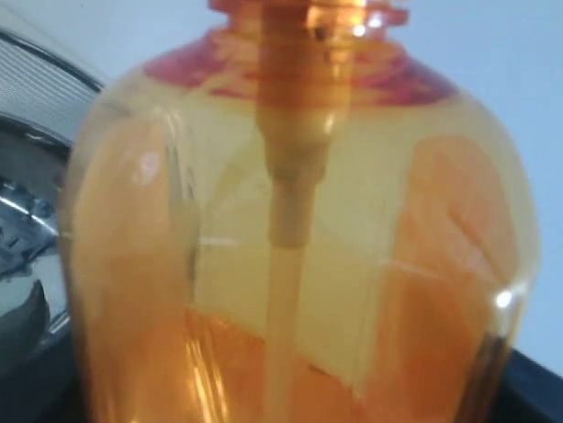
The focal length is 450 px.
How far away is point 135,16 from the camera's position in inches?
16.70

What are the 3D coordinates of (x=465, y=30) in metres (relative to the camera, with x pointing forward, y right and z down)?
(0.373, 0.153, -0.150)

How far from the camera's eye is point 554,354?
51.8cm

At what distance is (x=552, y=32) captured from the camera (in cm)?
36.6

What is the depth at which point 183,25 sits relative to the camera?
0.421 m

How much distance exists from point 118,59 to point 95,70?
0.090 feet

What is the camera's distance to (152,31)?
430 mm

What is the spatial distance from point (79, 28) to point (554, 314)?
1.861 feet

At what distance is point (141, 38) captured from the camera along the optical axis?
0.434 meters

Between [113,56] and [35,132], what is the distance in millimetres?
236

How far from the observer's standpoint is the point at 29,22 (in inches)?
17.06

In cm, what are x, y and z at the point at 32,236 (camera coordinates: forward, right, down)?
(23.5, -12.7, 1.3)

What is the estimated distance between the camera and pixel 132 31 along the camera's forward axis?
0.433 m
